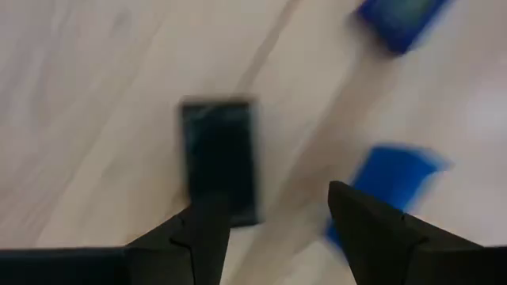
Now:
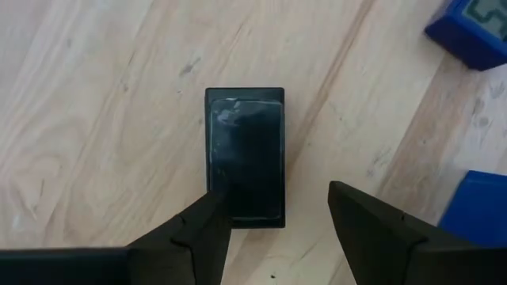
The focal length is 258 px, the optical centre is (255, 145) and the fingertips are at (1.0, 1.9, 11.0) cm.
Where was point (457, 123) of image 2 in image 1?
[374, 101]
